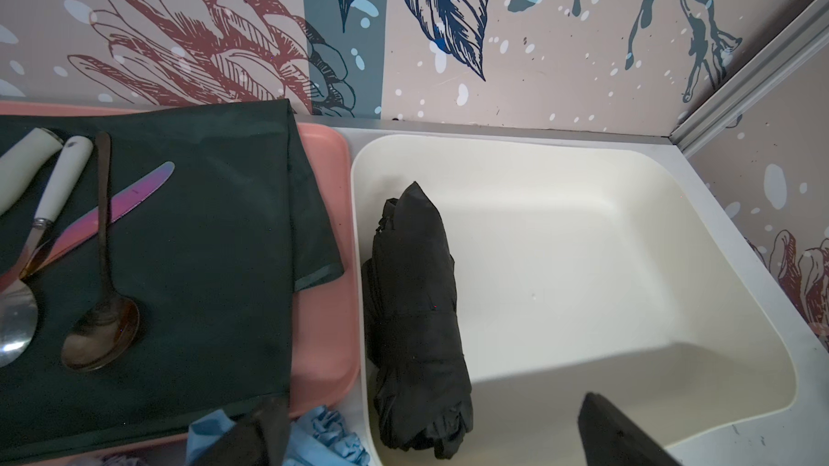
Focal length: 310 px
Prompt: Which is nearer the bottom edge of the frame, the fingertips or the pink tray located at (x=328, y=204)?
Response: The fingertips are nearer the bottom of the frame than the pink tray located at (x=328, y=204).

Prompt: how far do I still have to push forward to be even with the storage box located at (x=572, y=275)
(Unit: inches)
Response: In the gripper's forward direction, the gap from the tips to the storage box measures 8.8 inches.

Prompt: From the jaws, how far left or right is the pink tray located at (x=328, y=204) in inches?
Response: To line the gripper up with the pink tray, it needs to move 4.2 inches left.

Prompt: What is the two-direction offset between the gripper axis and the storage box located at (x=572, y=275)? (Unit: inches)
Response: To center the storage box located at (x=572, y=275) on the tool axis, the gripper moves 6.0 inches right and 4.2 inches down.

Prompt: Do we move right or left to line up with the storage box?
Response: Relative to the gripper, the storage box is on the right.

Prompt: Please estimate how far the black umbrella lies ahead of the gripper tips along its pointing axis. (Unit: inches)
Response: Measured along the approach axis, the fingertips are short of the black umbrella by 4.0 inches.

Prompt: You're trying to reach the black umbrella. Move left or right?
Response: With respect to the fingers, the black umbrella is located on the left.

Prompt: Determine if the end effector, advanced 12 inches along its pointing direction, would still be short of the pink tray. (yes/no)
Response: no

